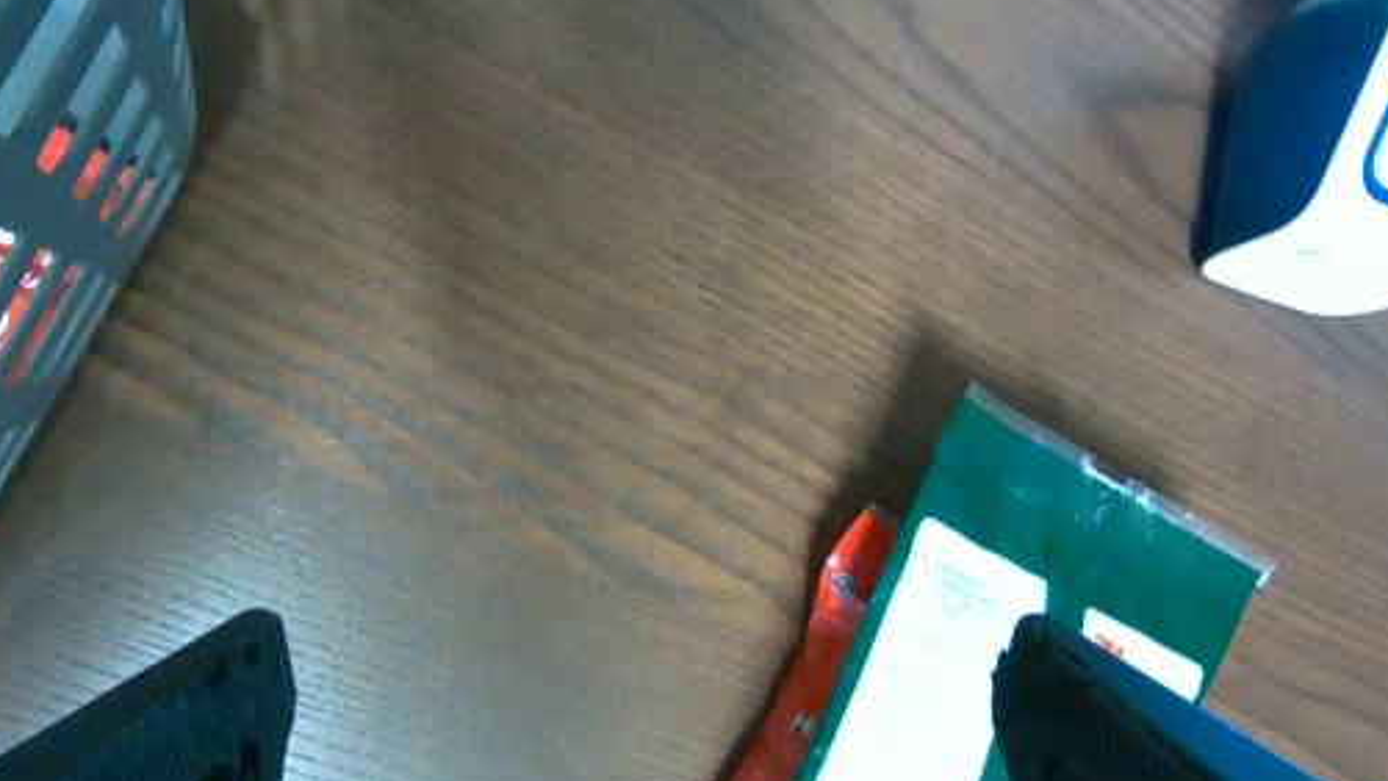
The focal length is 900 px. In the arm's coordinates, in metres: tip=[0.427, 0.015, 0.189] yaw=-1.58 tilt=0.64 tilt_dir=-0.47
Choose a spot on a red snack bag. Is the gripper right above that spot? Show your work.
Red snack bag: at (802, 707)
Where the gripper would land: (435, 513)
Gap right in the picture ~ 0.116 m
Gap up in the picture ~ -0.062 m
Picture right, in the arm's axes = (cos(yaw), sin(yaw)) = (cos(-1.58), sin(-1.58)) = (-0.009, -1.000)
Picture up, in the arm's axes = (-sin(yaw), cos(yaw)) = (1.000, -0.009)
Move = gap right * picture right + gap up * picture up = 0.116 * (-0.009, -1.000) + (-0.062) * (1.000, -0.009) = (-0.063, -0.115) m
New position = tip + move = (0.427, 0.015) + (-0.063, -0.115) = (0.364, -0.100) m
Distance to move = sqrt((-0.063)**2 + (-0.115)**2) = 0.131 m
Lined up (within 0.02 m)? 0.131 >= 0.02, so no
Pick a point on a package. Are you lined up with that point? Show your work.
Package: at (1034, 535)
Where the gripper would land: (435, 513)
Gap right in the picture ~ 0.186 m
Gap up in the picture ~ -0.006 m
Picture right, in the arm's axes = (cos(yaw), sin(yaw)) = (cos(-1.58), sin(-1.58)) = (-0.009, -1.000)
Picture up, in the arm's axes = (-sin(yaw), cos(yaw)) = (1.000, -0.009)
Move = gap right * picture right + gap up * picture up = 0.186 * (-0.009, -1.000) + (-0.006) * (1.000, -0.009) = (-0.008, -0.186) m
New position = tip + move = (0.427, 0.015) + (-0.008, -0.186) = (0.419, -0.171) m
Distance to move = sqrt((-0.008)**2 + (-0.186)**2) = 0.186 m
Lined up (within 0.02 m)? 0.186 >= 0.02, so no
